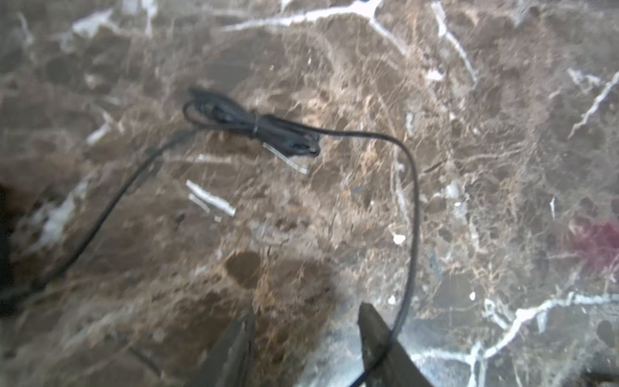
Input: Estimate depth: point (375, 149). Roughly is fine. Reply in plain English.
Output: 13cm.
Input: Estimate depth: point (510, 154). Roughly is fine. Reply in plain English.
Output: 16cm.
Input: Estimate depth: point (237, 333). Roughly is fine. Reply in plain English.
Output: 7cm.
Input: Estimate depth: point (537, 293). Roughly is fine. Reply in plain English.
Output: 14cm.
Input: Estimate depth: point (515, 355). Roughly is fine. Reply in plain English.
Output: 13cm.
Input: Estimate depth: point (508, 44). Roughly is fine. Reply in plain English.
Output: 19cm.
